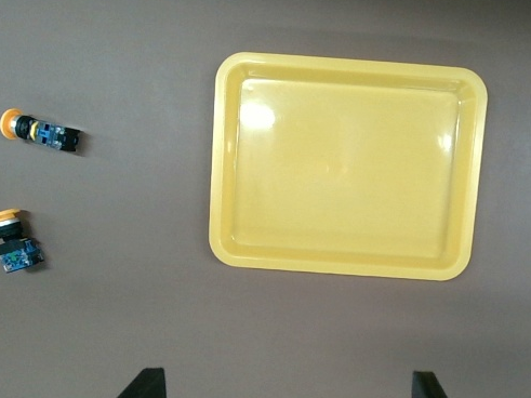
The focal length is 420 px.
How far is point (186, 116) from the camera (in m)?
0.543
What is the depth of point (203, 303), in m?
0.570
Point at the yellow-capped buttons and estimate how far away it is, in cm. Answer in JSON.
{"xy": [10, 242], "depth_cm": 53.6}
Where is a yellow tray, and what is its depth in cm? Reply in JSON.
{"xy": [347, 166], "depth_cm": 54.9}
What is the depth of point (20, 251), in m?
0.538
